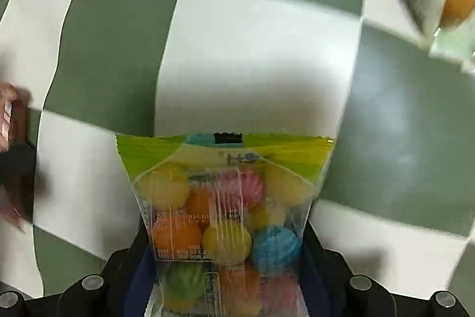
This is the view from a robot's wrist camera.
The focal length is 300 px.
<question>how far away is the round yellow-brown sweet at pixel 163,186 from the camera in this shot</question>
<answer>It's 9.6 cm away.</answer>
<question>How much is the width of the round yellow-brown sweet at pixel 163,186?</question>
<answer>It measures about 1.5 cm.</answer>
